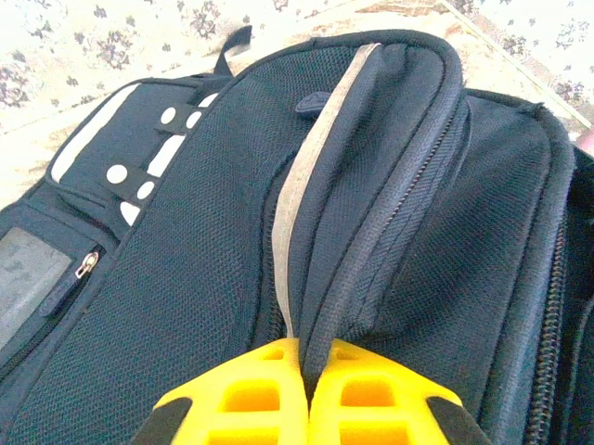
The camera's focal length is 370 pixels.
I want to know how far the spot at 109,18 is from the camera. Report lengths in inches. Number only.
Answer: 16
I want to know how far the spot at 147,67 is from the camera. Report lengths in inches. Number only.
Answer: 18
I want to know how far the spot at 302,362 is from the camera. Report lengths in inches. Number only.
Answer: 3
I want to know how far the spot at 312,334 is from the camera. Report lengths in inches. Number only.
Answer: 3
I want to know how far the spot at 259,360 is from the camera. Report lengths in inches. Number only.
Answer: 3
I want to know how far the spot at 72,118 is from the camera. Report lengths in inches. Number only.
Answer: 16
